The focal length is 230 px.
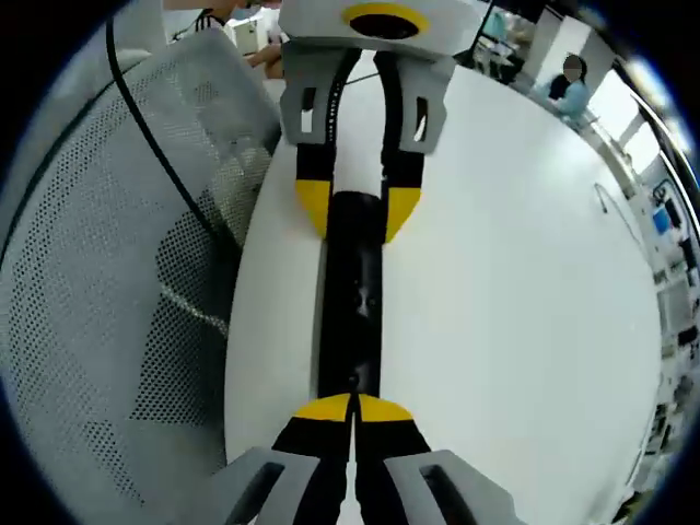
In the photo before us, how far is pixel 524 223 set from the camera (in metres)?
0.190

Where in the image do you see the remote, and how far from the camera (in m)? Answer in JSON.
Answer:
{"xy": [352, 296], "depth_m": 0.136}

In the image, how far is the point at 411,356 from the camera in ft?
0.473

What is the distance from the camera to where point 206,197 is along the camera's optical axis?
0.170 metres

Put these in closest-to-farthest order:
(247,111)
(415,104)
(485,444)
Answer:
(415,104) < (485,444) < (247,111)

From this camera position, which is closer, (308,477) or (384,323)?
(308,477)

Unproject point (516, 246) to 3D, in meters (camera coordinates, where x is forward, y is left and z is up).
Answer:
(0.180, -0.159, 0.034)

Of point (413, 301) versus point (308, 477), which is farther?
point (413, 301)

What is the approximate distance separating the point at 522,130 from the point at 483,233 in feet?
1.069

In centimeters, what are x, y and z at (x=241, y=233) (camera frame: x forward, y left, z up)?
(19.2, 10.0, 4.5)

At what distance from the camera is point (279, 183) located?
17.8 cm

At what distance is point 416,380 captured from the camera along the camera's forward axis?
13.9cm

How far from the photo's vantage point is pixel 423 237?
172 mm

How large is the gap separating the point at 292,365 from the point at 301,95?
0.161 meters

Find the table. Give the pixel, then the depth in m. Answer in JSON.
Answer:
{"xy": [514, 306], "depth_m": 0.160}

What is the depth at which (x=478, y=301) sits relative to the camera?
15.9 cm

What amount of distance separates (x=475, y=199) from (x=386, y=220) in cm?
11.5

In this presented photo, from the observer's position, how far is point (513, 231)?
18.5 centimetres

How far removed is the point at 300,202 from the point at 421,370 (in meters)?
0.152
